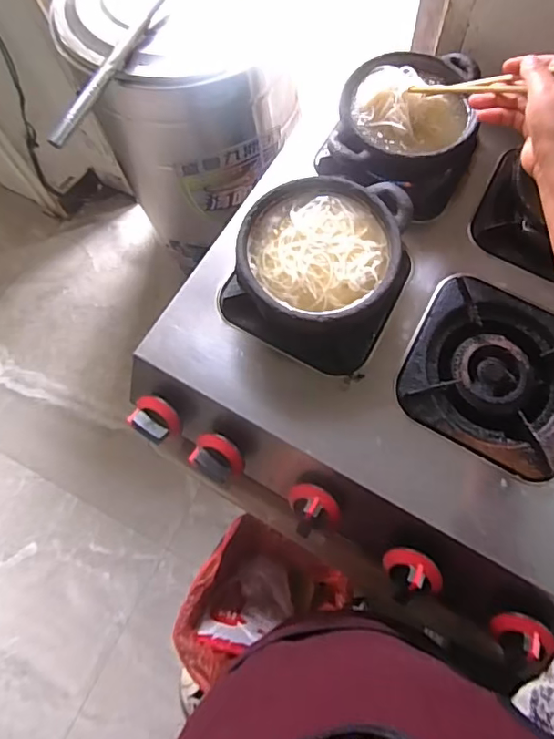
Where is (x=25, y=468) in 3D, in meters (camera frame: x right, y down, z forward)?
(-0.601, 0.208, 1.439)

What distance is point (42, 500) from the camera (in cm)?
142.2

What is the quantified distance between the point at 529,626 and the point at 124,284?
4.559ft

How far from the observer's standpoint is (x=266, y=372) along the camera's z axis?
581 mm

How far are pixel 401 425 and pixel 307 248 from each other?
0.674ft

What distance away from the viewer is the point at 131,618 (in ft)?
4.492

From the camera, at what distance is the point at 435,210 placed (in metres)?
0.626

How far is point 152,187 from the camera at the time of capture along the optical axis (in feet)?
4.060

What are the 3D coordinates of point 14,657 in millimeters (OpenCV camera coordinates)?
(-542, 571, 1342)

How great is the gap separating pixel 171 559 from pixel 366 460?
96.8cm

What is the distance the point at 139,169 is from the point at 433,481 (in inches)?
38.01

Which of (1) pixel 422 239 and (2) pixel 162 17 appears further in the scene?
(2) pixel 162 17

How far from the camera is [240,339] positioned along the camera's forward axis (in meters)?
0.594

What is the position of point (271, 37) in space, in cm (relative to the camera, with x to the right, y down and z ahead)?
(-1.0, -64.1, 89.8)

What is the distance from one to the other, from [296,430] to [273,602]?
30.51 inches

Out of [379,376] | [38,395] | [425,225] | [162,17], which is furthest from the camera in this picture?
[38,395]

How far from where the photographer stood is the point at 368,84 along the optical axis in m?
0.577

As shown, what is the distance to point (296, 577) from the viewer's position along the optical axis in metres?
1.233

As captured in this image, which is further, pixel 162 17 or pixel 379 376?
pixel 162 17

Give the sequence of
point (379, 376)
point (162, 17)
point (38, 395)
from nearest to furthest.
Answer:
point (379, 376), point (162, 17), point (38, 395)

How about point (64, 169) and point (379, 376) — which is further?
point (64, 169)

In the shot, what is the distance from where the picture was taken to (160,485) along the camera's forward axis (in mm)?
1429

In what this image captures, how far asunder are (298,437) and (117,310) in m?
1.173
